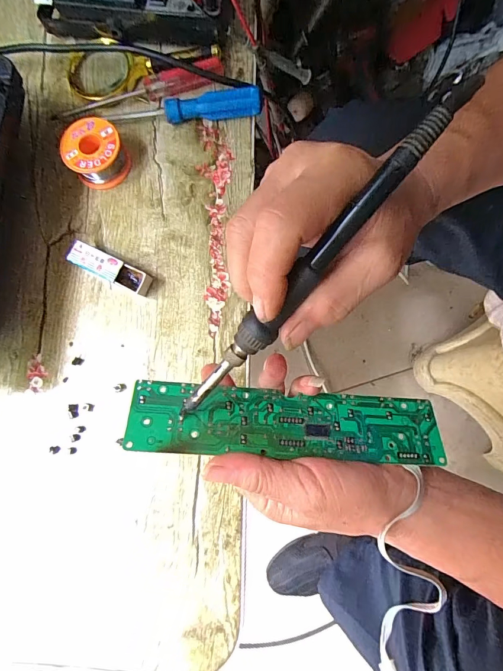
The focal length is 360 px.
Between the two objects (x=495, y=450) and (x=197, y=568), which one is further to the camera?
(x=495, y=450)

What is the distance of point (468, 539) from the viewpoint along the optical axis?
22.1 centimetres

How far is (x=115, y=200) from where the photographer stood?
0.345m

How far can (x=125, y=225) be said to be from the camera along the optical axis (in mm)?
340

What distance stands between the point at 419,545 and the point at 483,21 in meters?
0.958

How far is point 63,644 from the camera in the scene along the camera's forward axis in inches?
11.21

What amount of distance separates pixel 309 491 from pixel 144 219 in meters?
0.274

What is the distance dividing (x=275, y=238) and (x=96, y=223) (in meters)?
0.251

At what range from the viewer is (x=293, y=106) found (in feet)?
2.061

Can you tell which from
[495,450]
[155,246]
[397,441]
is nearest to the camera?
[397,441]

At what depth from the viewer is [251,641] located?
693 millimetres

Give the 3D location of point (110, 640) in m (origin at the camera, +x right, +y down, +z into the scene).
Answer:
(-0.111, 0.240, 0.283)

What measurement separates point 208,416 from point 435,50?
90.1cm

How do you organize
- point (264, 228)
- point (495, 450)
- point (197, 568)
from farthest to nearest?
point (495, 450), point (197, 568), point (264, 228)

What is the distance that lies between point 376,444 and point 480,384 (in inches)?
18.98

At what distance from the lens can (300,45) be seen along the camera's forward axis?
27.78 inches

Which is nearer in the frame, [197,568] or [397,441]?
[397,441]

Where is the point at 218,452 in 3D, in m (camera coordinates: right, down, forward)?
(-0.021, 0.072, 0.222)

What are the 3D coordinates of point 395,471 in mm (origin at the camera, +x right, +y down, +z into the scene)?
(92, 88, 232)

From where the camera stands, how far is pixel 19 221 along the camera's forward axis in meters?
0.342

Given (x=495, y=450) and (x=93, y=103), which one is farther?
(x=495, y=450)

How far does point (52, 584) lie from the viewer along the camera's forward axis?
0.292 metres

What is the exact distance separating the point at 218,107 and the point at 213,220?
0.106 meters
